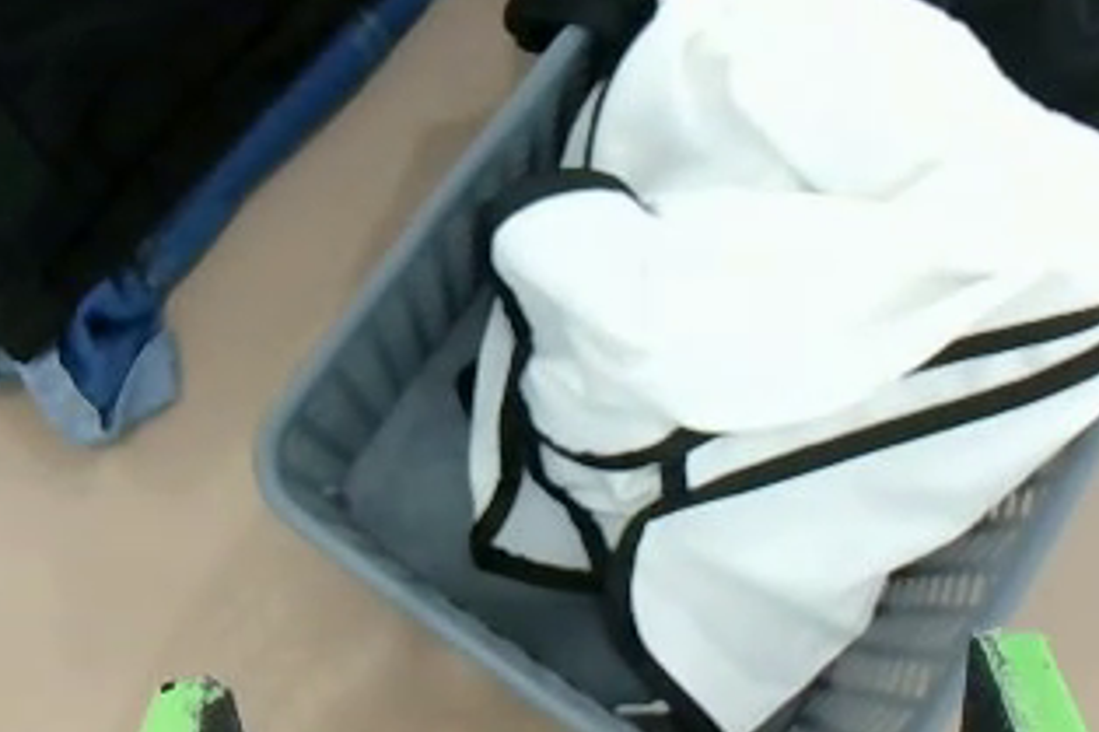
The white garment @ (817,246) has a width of 18.1 centimeters.
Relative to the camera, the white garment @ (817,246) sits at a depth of 38.2 centimeters.
